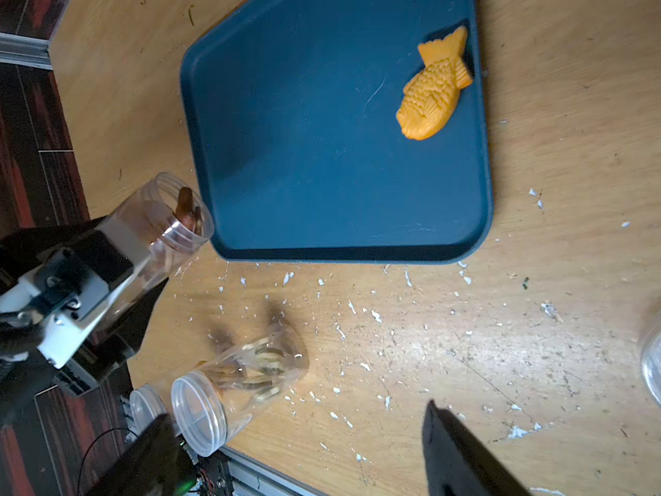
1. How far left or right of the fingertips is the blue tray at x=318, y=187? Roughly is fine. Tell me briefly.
Approximately 2 cm right.
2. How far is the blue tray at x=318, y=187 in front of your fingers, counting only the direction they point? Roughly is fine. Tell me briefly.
Still 22 cm.
